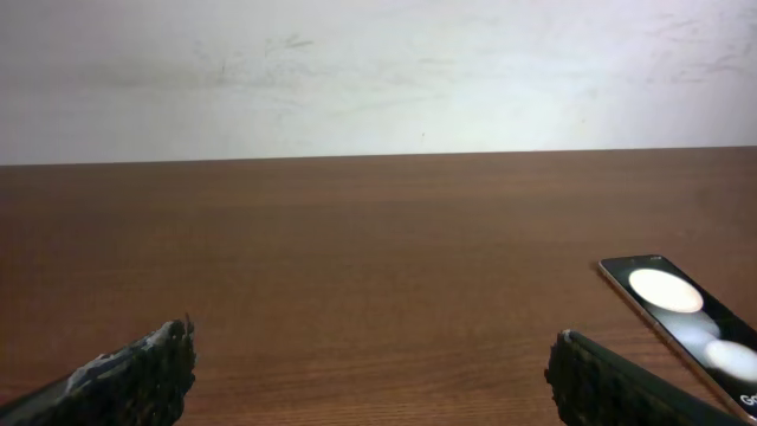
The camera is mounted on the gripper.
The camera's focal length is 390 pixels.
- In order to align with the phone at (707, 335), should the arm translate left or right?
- Right
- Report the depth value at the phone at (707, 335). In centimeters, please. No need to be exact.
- 30 centimetres
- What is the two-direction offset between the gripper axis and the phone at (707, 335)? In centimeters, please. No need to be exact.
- 26 centimetres to the right and 15 centimetres down
